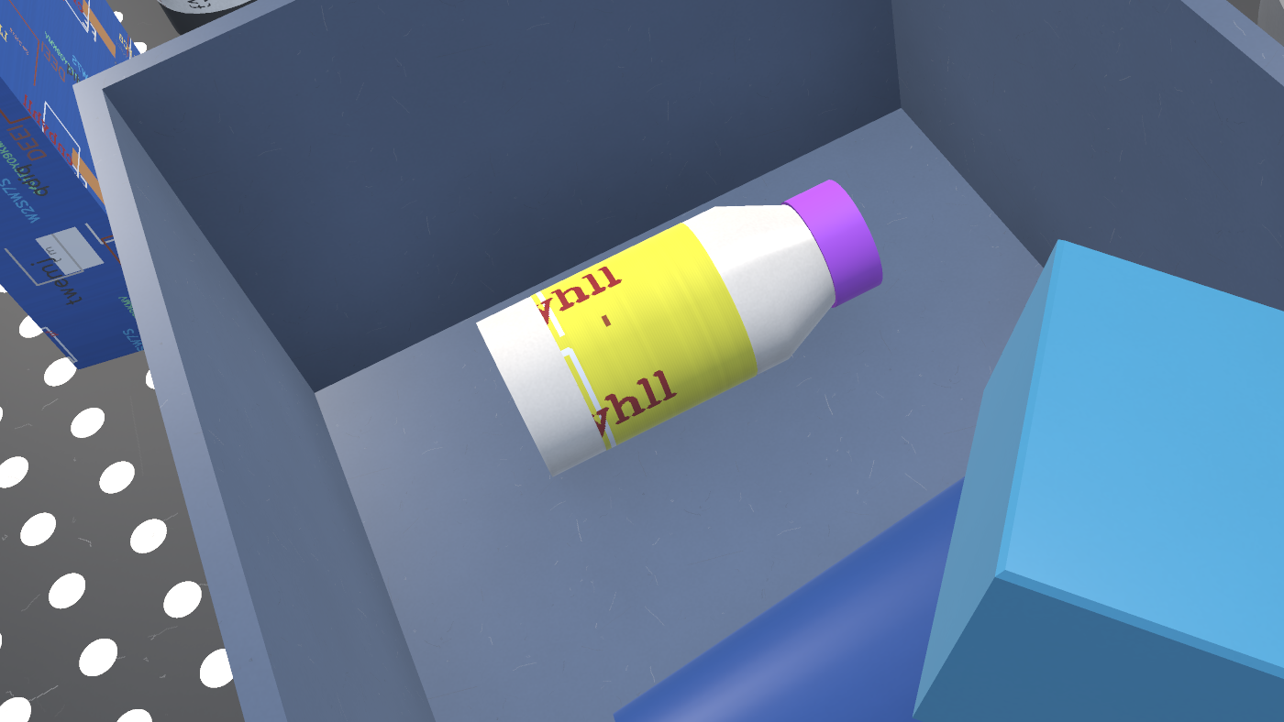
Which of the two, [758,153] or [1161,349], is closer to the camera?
[1161,349]

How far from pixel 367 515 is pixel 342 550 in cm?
5.0

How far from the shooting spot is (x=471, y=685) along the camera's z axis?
33.4 cm

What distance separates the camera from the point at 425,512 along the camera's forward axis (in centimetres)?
36.6

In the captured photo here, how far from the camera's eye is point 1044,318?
0.214m

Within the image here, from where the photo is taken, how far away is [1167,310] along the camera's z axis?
0.218 m

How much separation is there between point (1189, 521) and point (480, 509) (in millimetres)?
208

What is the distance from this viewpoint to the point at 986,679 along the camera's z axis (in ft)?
0.641

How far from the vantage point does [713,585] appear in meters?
0.336

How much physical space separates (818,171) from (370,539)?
0.532 ft

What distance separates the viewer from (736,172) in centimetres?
40.5

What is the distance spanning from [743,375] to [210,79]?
142mm

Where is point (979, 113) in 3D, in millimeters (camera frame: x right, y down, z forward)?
(86, -63, 362)

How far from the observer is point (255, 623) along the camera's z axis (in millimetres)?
218

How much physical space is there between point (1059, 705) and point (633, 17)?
0.701 ft

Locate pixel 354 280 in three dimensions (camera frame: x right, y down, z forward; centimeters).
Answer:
(-7.6, -2.1, 37.4)

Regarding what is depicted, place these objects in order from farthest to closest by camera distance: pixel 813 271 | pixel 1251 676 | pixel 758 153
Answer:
pixel 758 153
pixel 813 271
pixel 1251 676

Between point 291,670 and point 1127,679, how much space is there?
125mm

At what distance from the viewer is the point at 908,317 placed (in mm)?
370

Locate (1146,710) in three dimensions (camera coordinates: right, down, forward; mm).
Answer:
(67, 47, 189)

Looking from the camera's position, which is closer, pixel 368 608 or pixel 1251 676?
pixel 1251 676

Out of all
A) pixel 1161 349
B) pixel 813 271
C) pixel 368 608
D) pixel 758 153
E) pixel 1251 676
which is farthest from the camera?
pixel 758 153

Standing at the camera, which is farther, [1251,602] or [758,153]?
[758,153]
